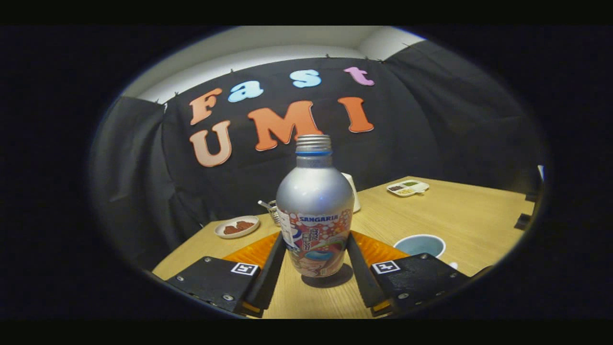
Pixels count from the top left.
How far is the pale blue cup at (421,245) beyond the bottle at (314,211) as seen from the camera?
4.7 cm

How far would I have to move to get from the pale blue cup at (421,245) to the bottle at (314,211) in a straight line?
16.8 cm

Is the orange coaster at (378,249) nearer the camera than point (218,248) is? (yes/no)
yes

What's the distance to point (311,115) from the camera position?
72.0 cm

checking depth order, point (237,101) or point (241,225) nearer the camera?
point (241,225)

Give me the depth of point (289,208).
10.8 cm

